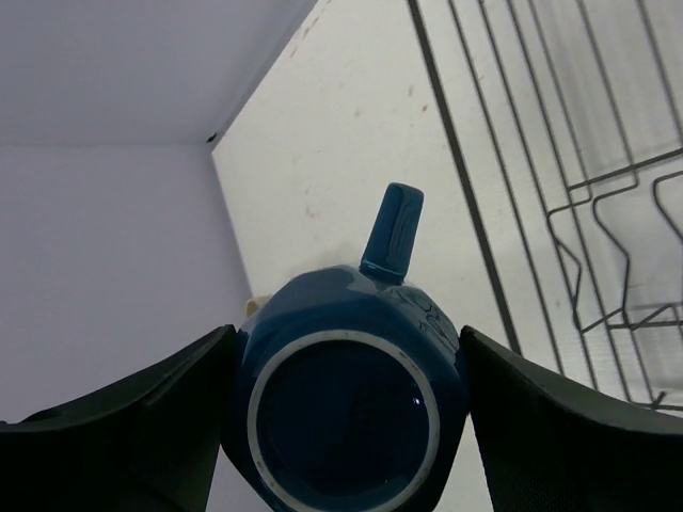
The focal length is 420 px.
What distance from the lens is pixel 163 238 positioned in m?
0.846

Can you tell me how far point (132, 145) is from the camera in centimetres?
82.6

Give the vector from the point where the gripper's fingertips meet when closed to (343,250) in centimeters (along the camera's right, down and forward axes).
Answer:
(-0.9, -3.6, 45.1)

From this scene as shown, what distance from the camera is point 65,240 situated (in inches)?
29.39

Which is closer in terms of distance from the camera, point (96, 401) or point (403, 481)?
point (96, 401)

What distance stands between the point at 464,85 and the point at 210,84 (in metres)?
0.482

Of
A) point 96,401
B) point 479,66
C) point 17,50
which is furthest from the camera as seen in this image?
point 17,50

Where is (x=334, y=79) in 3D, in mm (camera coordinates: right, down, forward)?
(-20, -237, 541)

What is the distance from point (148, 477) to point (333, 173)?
0.536 meters

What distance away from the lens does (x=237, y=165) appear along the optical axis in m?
0.821

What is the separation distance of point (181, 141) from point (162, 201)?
13.3 centimetres

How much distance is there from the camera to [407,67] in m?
0.444

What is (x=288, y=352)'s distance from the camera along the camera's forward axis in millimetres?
99

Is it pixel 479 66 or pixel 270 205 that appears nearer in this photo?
pixel 479 66

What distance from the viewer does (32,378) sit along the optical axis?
0.679 m

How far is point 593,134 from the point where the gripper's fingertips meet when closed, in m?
0.276

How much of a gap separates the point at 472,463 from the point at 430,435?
1.8 centimetres

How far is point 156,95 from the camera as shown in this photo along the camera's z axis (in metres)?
0.685

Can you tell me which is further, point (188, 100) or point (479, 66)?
point (188, 100)

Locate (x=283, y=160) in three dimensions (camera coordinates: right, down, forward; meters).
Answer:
(-0.108, -0.165, 0.679)

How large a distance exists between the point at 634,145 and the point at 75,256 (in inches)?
32.95

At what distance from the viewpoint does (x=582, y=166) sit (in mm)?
327

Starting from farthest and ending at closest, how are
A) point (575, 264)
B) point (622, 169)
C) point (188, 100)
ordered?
1. point (188, 100)
2. point (575, 264)
3. point (622, 169)

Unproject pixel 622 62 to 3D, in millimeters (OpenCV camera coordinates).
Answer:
(192, -141, 292)

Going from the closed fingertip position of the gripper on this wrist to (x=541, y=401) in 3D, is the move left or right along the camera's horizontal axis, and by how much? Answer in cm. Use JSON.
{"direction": "right", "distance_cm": 3.7}

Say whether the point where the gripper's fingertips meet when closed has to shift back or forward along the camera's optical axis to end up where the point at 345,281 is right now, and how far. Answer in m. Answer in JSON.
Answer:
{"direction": "back", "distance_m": 0.033}

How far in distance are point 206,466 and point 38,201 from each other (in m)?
0.836
